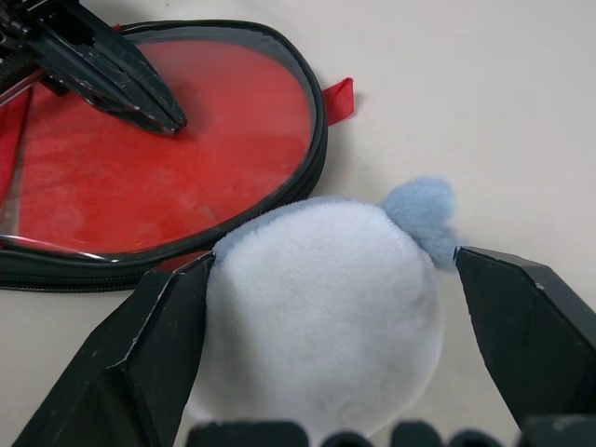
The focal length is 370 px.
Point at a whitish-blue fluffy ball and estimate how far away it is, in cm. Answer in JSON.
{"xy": [320, 297], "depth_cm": 9.0}
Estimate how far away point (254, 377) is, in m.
0.087
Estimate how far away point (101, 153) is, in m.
0.175
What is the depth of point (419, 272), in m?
0.094
